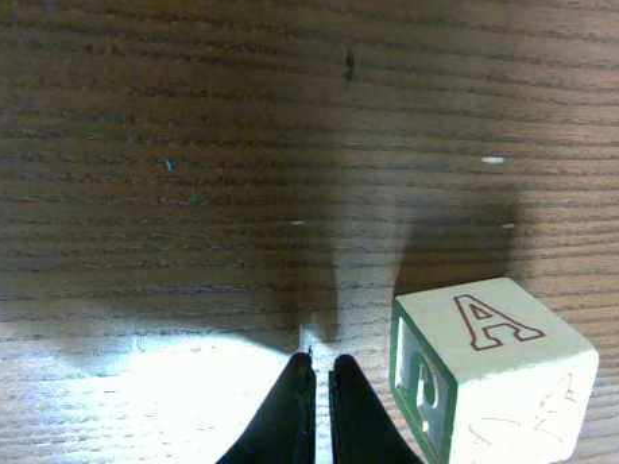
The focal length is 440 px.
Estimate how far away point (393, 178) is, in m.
0.092
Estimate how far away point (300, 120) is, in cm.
8.3
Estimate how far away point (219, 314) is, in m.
0.094
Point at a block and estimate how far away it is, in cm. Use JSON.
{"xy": [495, 364], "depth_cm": 7.9}
